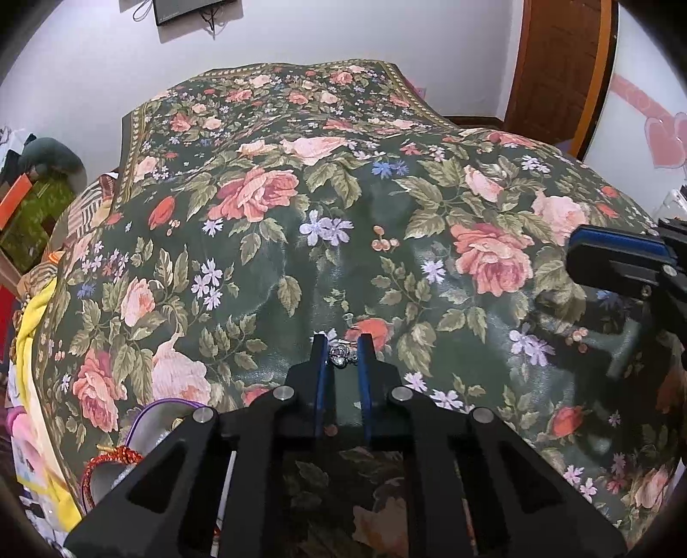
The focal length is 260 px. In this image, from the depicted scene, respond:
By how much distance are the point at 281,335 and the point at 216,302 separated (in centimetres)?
4.0

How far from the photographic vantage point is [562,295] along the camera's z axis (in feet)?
0.385

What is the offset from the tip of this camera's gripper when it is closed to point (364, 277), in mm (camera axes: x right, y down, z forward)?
(11, -35, 11)

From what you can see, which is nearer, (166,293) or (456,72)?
(166,293)

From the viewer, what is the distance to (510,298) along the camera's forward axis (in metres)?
0.131

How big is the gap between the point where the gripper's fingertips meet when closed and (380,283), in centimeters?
3.8

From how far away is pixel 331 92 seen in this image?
0.499 meters

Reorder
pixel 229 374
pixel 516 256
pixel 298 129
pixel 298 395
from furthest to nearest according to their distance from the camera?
pixel 298 129
pixel 516 256
pixel 229 374
pixel 298 395

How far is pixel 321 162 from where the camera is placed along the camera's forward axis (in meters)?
0.177

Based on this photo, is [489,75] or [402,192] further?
[489,75]

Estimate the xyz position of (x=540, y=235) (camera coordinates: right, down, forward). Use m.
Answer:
(0.131, -0.028, 0.139)

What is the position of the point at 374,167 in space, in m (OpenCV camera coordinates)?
(0.021, -0.077, 0.174)

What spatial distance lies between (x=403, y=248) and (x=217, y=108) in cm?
55.8

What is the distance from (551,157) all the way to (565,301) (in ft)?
0.516

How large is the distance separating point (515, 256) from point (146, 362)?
0.225m

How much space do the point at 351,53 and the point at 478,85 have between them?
106.1 cm

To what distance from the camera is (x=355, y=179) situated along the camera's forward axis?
0.166 metres

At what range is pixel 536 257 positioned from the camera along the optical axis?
0.435 ft

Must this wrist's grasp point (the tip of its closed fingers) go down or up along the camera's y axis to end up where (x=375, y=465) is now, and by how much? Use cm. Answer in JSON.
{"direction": "down", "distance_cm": 4.6}

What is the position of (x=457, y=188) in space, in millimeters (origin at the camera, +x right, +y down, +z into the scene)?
(80, -63, 169)

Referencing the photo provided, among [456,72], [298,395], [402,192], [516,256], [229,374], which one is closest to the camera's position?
[298,395]

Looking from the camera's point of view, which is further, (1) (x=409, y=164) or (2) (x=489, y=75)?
(2) (x=489, y=75)

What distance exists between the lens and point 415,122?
481 millimetres

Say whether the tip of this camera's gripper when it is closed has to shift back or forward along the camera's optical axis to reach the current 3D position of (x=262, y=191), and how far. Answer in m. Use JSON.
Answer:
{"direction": "forward", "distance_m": 0.028}

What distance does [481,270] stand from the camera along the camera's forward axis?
0.141 metres

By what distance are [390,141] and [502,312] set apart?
160 mm

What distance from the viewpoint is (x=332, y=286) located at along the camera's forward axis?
13.7 centimetres
